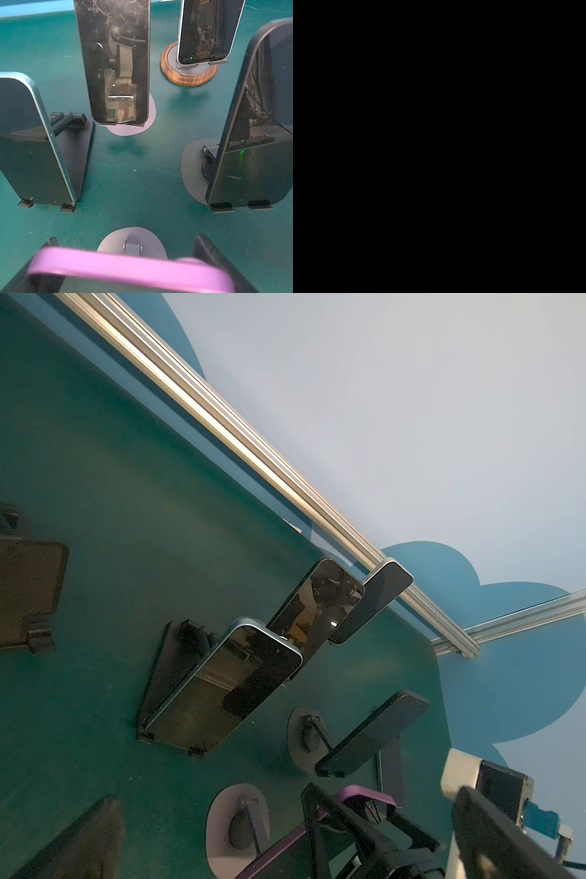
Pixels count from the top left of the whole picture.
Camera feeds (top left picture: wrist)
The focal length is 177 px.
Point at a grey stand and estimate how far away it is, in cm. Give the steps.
Location: (131, 241)
Endpoints: (104, 238), (162, 244)
Size in the image = √((162 - 104)² + (244 - 238)²) = 58 px
Actual size ≈ 6.7 cm
Distance from the camera = focal length · actual size / size in the image = 177 · 6.7 / 58 = 20.4 cm
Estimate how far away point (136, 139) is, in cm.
25.4
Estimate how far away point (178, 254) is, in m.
0.194
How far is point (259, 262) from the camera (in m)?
0.183
